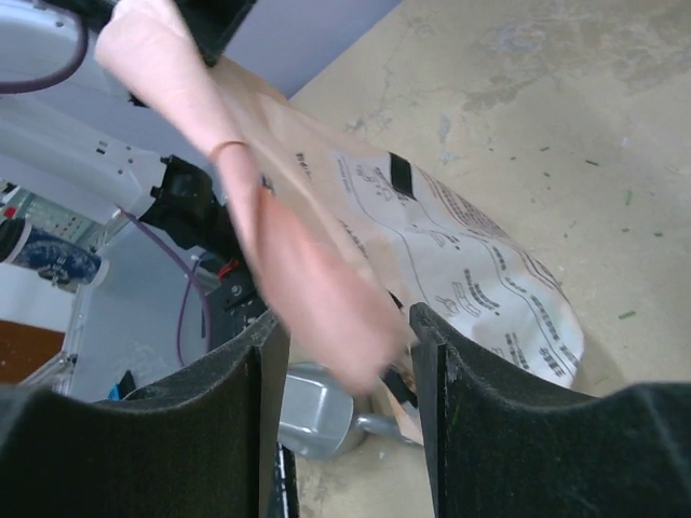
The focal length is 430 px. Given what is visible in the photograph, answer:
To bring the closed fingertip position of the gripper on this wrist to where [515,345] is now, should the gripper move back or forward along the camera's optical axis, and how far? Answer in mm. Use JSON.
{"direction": "forward", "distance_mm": 65}

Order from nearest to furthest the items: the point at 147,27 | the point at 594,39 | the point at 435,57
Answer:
the point at 147,27 → the point at 594,39 → the point at 435,57

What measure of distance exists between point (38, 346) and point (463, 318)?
2.76m

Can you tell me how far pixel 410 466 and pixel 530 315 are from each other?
0.594 ft

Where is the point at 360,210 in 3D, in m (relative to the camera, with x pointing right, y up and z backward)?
(0.004, 0.027, -0.211)

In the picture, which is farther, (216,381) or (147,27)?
(147,27)

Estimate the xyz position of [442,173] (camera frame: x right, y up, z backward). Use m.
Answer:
(0.092, 0.094, -0.435)

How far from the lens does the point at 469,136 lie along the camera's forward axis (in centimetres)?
43.3

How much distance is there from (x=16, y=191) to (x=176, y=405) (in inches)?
58.75

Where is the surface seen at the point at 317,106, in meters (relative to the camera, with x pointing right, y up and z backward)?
(-0.053, 0.241, -0.645)

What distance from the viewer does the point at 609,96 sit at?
355 millimetres

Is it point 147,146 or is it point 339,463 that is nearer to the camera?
point 339,463

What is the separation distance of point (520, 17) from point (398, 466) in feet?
1.54

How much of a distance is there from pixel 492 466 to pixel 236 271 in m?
0.54

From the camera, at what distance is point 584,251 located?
31.7 centimetres

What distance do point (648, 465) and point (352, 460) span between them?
0.37m

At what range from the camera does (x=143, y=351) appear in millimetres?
652

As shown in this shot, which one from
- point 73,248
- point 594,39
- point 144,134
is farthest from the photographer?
point 73,248

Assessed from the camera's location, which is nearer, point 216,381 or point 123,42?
point 216,381

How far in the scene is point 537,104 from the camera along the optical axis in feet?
1.30

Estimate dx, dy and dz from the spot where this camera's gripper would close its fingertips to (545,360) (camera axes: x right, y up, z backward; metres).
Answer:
(0.099, -0.033, -0.064)

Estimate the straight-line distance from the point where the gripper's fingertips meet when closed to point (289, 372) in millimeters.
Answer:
309

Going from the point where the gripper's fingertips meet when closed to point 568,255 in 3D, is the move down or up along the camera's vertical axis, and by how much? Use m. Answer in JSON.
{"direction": "up", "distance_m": 0.023}

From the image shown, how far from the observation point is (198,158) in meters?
0.82

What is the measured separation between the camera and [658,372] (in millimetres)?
261

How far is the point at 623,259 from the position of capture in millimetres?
298

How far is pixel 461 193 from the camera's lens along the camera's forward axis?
410mm
